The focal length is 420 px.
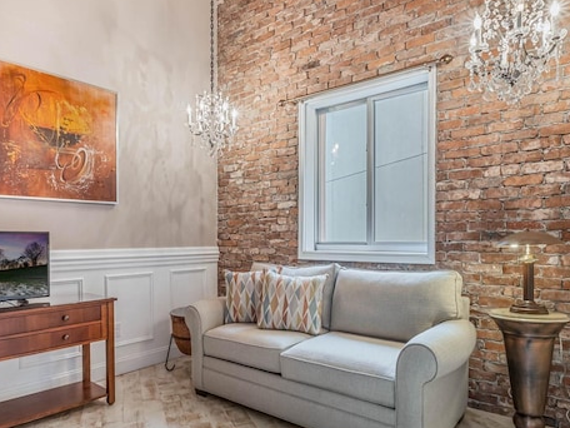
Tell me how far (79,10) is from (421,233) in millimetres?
3260

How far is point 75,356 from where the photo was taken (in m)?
3.20

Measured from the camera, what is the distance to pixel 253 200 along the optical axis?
166 inches

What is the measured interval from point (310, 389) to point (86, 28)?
3.25 metres

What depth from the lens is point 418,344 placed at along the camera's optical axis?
6.60ft

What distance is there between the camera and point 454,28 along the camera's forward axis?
3.05 m

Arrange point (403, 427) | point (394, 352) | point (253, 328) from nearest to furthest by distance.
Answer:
point (403, 427) < point (394, 352) < point (253, 328)

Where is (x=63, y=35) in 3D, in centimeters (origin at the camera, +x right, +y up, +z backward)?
(-172, 137, -328)

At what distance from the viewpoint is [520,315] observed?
2262 mm

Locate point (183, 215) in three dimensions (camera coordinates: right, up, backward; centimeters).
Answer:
(-102, -3, -413)

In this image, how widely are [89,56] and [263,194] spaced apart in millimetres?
1893

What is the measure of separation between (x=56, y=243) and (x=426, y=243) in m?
2.86

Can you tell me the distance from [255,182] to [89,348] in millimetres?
2134

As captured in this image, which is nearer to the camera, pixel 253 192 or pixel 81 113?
pixel 81 113

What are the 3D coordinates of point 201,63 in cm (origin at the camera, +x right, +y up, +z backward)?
(-86, 154, -440)

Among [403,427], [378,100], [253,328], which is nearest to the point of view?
[403,427]

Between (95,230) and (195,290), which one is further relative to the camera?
(195,290)

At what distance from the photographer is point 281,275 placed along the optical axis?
3.12m

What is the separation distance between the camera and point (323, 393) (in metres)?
2.34

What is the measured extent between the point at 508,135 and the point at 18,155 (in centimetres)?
333

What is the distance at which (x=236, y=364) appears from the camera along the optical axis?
278 cm

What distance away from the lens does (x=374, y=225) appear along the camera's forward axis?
12.1 feet

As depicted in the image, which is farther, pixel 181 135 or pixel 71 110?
pixel 181 135
